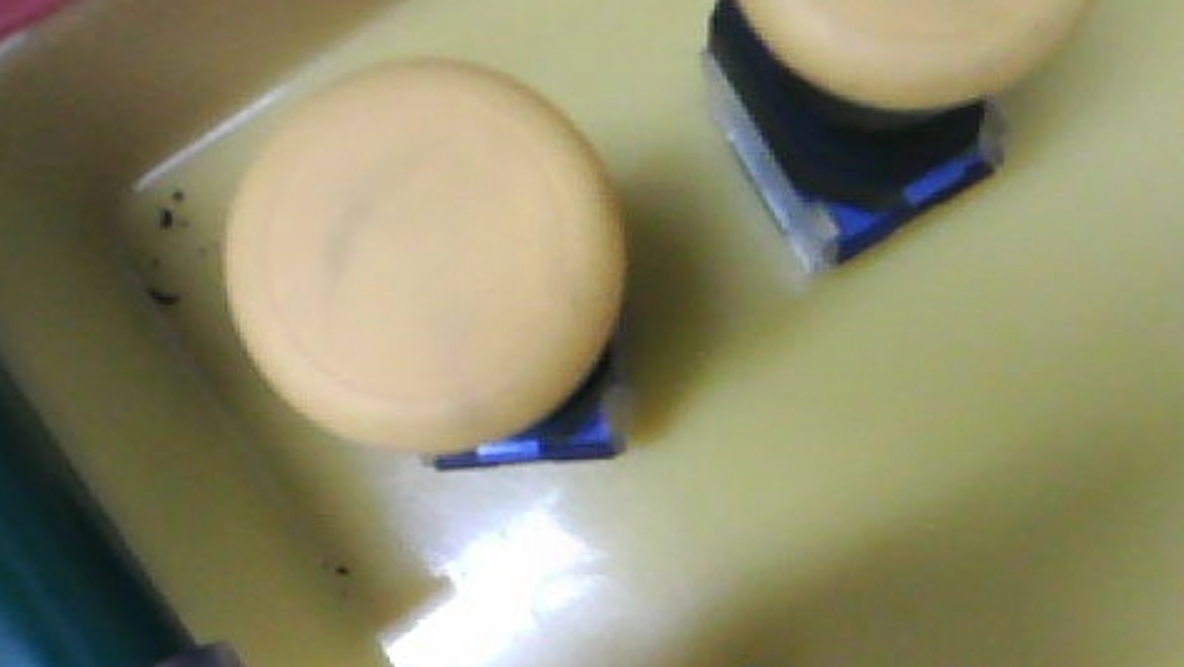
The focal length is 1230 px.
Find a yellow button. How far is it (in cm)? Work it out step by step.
Position in the image: (428, 231)
Edges: (226, 256), (623, 256)
Size in pixels = 623 - 226 = 397 px
True size ≈ 3.8 cm
Distance from the camera = focal length · true size / size in pixels = 1230 · 3.8 / 397 = 11.8 cm
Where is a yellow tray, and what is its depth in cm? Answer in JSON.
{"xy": [1082, 493], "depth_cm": 18.8}
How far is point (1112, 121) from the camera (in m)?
0.190
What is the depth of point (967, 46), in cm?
11.6
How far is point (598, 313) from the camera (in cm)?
11.8
